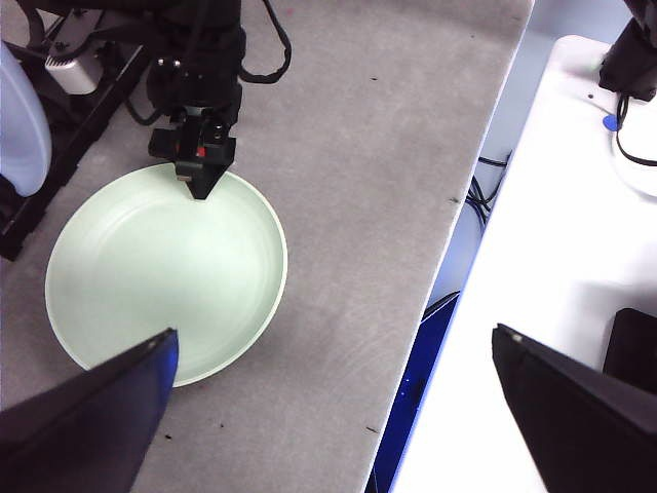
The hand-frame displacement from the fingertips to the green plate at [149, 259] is 16.7 cm left, 8.5 cm down and 27.3 cm forward.
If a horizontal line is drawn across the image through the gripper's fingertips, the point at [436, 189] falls above it.
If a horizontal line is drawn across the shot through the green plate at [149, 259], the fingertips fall below it.
